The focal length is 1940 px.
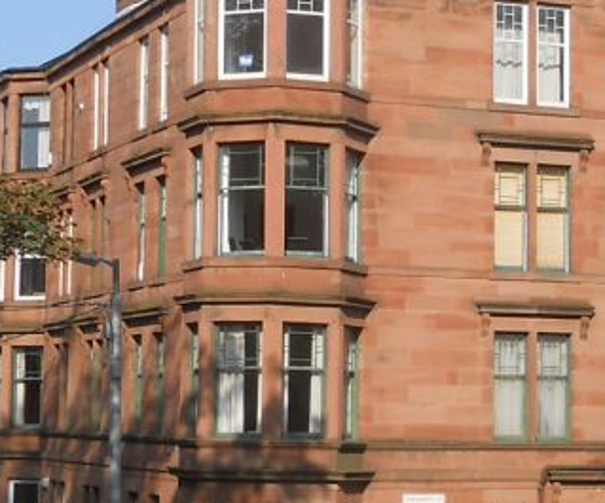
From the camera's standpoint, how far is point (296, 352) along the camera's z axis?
36971 mm

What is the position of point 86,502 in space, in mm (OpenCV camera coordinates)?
(-5086, 5885, 46450)

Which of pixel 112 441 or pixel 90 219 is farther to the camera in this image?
pixel 90 219

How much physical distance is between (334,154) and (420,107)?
2844 mm

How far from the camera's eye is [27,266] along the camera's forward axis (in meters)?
51.5

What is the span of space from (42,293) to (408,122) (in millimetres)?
15770

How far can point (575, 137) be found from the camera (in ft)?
131

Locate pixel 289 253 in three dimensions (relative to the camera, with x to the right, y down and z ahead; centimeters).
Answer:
(-25, 3, 3668)

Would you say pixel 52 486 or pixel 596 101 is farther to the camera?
pixel 52 486

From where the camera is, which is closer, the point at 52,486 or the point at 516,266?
the point at 516,266

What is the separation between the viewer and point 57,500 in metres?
48.8

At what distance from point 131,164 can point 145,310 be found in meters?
3.49

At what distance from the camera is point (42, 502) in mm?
49940

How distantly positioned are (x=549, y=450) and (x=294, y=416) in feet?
19.4

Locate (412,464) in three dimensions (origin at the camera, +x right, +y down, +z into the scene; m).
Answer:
(2.16, 4.16, 38.40)

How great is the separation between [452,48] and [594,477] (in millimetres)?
9202

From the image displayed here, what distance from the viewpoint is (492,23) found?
39752 millimetres

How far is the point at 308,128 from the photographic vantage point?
36.8 m

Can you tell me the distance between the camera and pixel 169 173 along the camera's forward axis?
40.4 m

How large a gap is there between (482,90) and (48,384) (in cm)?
1608

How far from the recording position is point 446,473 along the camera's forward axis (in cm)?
3870
